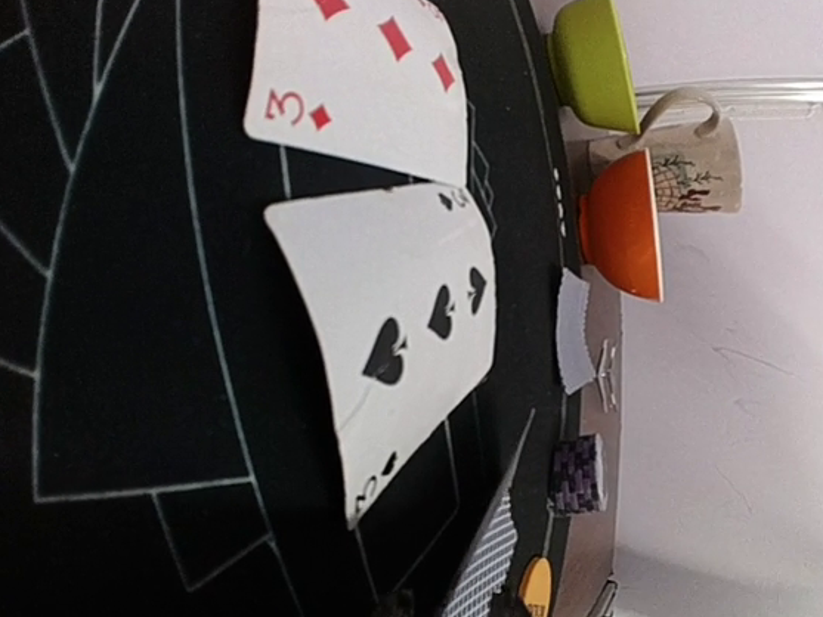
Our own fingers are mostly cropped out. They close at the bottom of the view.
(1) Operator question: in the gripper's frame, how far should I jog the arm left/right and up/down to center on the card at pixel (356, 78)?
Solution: left 0.8 in; up 4.0 in
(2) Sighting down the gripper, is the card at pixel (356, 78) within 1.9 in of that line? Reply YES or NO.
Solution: NO
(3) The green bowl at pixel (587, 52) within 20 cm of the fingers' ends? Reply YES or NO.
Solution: NO
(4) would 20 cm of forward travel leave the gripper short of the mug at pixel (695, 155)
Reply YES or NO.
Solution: YES
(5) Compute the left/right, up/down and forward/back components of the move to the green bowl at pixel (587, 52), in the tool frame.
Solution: right 3.3 in; up 6.0 in; forward 10.4 in
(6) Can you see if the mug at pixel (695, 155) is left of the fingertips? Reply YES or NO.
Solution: NO
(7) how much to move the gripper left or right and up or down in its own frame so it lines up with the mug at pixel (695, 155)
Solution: right 8.2 in; up 3.6 in
